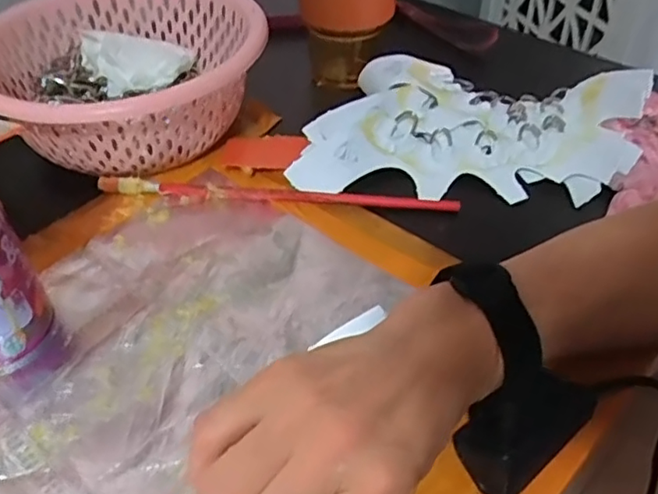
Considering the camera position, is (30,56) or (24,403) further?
(30,56)

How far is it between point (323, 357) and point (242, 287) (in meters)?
0.143

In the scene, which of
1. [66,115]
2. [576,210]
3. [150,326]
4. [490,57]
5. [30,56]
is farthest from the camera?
[490,57]

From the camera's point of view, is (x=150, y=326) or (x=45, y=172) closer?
(x=150, y=326)

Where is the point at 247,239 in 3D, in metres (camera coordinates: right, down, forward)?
(-0.056, -0.005, 0.408)

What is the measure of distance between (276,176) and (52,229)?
0.551 feet

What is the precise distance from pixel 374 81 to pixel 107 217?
249 millimetres

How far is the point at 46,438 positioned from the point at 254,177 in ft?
0.788

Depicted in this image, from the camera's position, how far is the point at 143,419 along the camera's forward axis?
310 mm

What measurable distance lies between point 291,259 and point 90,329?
0.133 metres

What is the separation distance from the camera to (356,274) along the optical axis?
0.391 m

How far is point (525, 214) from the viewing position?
439mm

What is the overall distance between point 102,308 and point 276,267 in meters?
0.112

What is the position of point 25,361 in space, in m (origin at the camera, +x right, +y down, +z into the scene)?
(-0.176, 0.067, 0.338)

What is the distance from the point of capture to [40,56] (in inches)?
20.36

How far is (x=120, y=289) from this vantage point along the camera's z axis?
0.377m

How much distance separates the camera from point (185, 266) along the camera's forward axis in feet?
1.263

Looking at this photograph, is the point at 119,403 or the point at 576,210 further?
the point at 576,210

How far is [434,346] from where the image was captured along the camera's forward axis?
10.39 inches

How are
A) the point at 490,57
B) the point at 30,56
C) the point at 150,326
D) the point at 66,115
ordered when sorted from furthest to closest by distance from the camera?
the point at 490,57, the point at 30,56, the point at 66,115, the point at 150,326

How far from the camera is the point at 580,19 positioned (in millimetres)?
723

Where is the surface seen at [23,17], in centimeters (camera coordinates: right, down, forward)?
(-25.3, -19.0, 49.6)

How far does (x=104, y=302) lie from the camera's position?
0.370 meters
